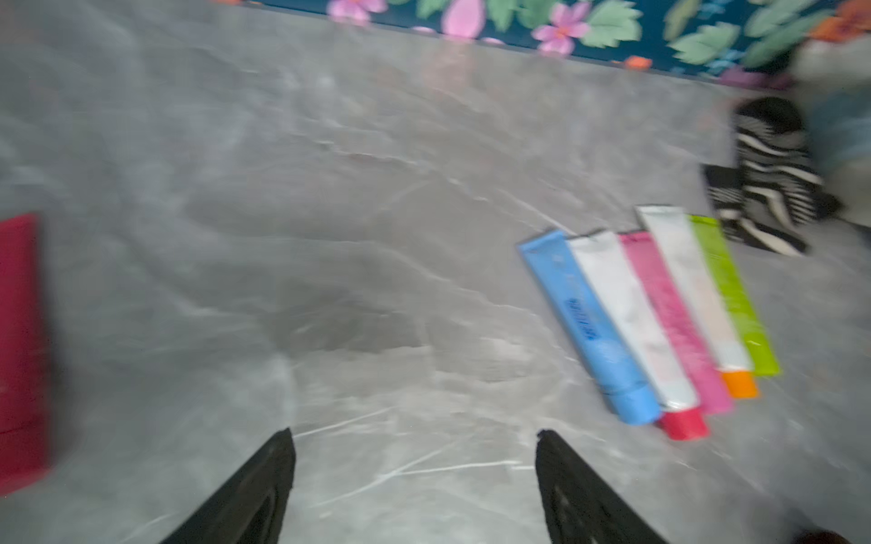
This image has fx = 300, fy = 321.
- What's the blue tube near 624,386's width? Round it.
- 3 cm
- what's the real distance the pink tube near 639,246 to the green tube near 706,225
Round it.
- 10 cm
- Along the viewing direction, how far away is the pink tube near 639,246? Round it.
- 28 cm
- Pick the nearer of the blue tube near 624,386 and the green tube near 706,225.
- the blue tube
